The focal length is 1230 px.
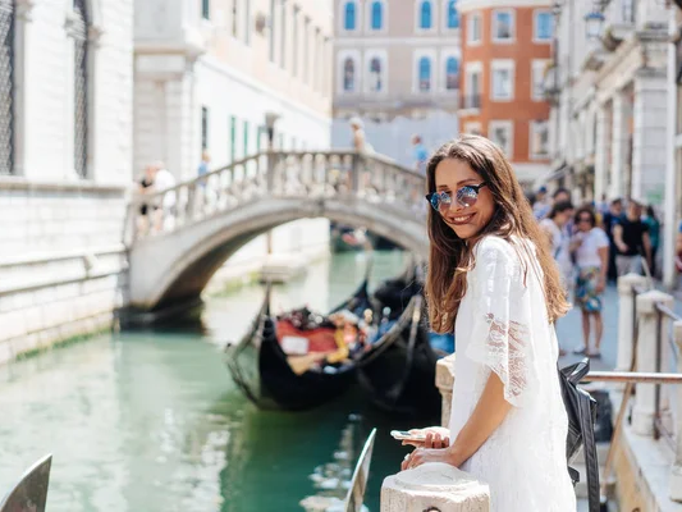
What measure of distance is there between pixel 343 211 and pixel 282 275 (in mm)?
7339

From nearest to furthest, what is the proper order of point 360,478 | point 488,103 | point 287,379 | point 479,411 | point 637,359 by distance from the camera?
point 479,411
point 360,478
point 637,359
point 287,379
point 488,103

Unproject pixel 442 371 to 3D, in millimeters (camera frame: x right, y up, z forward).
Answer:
(370, -424, 4516)

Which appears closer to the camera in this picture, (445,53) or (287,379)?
(287,379)

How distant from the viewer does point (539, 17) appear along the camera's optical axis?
3892 cm

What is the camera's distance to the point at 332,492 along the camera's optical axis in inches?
305

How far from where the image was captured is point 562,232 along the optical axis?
9.82 m

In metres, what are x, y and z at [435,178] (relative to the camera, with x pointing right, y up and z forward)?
(0.18, 0.15, 2.40)

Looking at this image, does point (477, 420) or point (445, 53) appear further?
point (445, 53)

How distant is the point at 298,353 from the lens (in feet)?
36.0

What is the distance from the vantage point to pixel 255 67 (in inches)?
891

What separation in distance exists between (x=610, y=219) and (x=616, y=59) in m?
4.83

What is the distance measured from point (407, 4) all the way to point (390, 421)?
123ft

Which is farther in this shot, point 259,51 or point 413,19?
point 413,19

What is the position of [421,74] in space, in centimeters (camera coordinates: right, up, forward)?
(302, 679, 4625)

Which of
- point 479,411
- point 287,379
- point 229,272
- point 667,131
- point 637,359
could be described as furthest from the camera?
point 229,272

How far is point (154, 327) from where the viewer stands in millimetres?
15434

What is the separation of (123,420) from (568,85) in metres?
21.1

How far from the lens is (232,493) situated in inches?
301

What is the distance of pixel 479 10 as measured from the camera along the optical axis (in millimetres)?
39444

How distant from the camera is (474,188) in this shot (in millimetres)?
2315

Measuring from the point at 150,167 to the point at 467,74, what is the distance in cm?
2591

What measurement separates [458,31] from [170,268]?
3249cm
